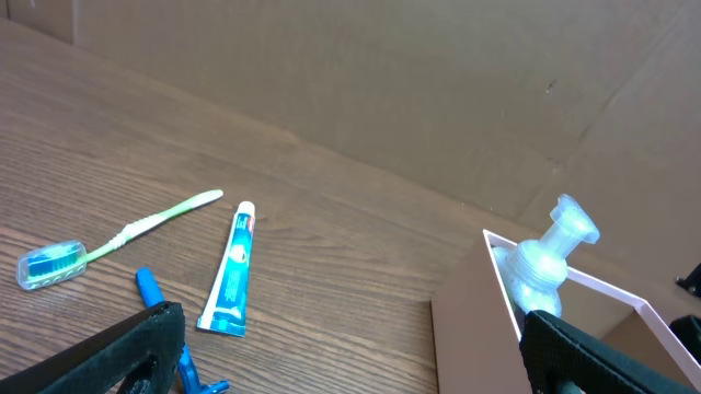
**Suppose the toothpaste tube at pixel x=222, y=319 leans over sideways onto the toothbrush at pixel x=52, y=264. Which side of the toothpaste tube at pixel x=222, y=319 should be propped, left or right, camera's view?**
Left.

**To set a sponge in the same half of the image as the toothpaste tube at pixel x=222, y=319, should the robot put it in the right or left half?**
Left.

